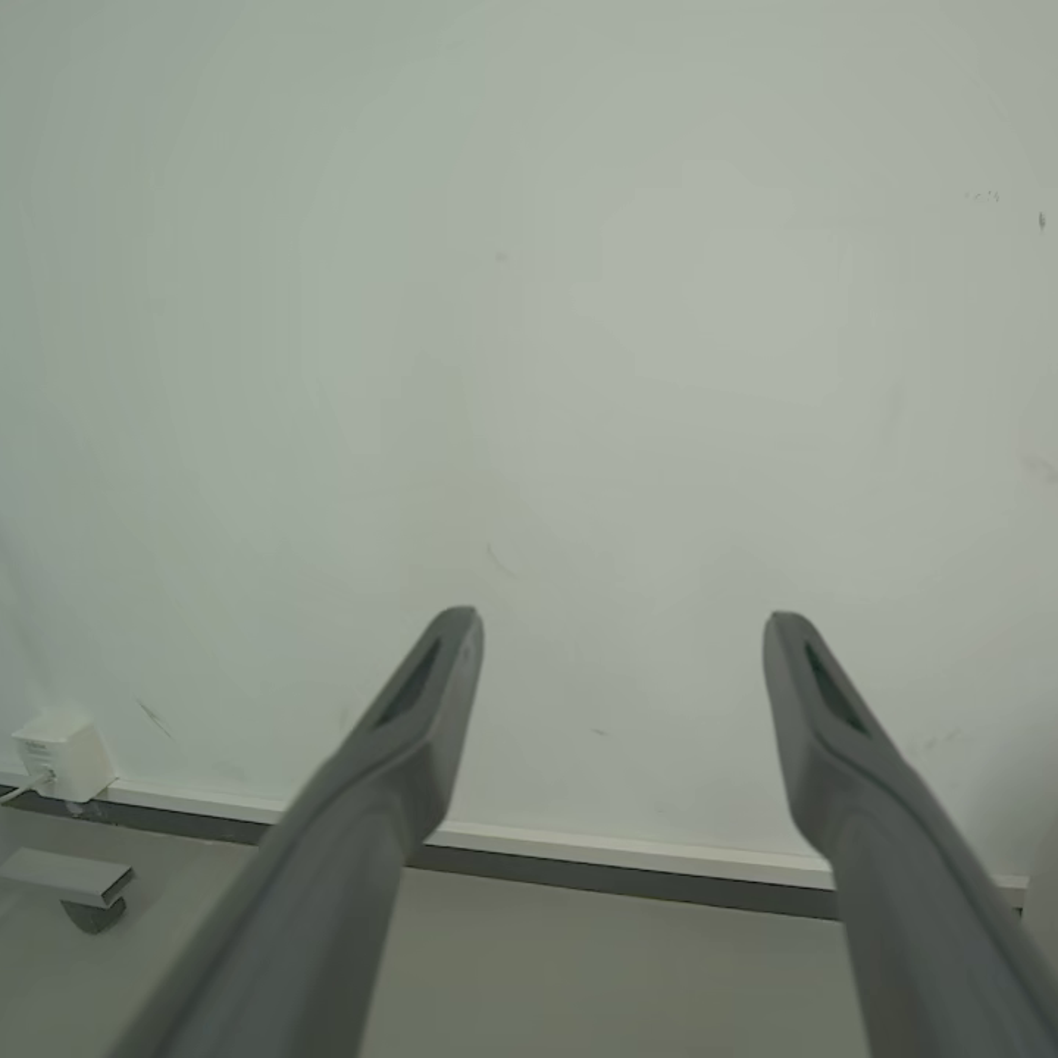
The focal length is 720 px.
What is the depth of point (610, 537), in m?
0.55
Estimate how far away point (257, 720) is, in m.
0.71
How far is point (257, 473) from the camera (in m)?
0.60
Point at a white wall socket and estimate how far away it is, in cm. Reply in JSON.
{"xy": [56, 744], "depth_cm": 74.2}
